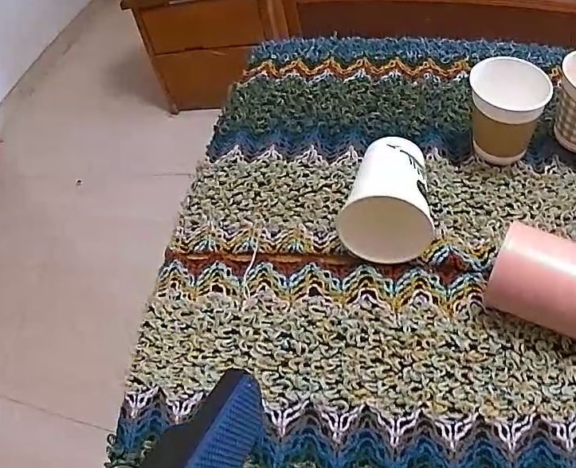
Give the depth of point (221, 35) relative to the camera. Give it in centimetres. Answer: Somewhere near 138.3 centimetres.
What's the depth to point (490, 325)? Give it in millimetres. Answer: I'd estimate 332 millimetres.
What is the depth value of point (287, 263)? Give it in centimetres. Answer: The depth is 40.7 centimetres.
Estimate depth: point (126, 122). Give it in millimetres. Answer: 1726 millimetres or so.
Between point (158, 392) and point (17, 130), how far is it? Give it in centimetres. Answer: Close to 202.3 centimetres.
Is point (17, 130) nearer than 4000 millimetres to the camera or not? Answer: Yes
